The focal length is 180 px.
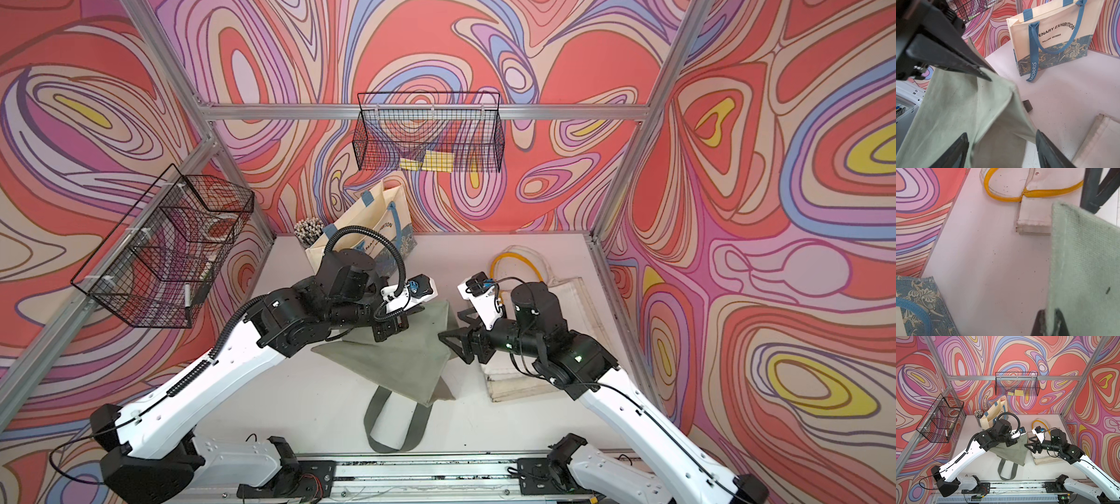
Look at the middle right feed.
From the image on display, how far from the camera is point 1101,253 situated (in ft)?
0.318

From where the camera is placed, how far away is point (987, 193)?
582 millimetres

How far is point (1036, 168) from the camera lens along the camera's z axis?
19.33 inches

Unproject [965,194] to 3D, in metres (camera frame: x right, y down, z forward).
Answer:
(-0.141, -0.189, 0.654)

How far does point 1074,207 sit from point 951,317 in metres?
0.519

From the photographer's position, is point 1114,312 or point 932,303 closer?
point 1114,312

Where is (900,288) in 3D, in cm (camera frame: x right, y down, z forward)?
(-25.0, 7.5, 53.2)

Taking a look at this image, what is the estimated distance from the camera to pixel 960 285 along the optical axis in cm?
56.3

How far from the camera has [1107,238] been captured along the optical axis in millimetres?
94

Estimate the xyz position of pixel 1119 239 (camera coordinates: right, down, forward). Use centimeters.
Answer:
(6.3, -0.6, 9.3)

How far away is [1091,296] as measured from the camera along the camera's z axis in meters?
0.103

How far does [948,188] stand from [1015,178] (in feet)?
0.840

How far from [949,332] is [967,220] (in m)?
0.290

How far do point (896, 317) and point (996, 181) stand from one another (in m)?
0.405

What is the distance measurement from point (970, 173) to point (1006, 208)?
0.231 metres

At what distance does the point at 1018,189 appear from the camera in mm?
539

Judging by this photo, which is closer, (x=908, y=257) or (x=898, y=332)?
(x=898, y=332)

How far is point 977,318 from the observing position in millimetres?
508

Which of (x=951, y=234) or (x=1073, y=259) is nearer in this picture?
(x=1073, y=259)

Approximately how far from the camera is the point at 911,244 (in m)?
0.636

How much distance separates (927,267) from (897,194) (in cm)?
21.7

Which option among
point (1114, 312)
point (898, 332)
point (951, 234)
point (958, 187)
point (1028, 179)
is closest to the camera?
point (1114, 312)

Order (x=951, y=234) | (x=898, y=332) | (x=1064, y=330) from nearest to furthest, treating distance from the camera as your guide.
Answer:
(x=1064, y=330) → (x=898, y=332) → (x=951, y=234)
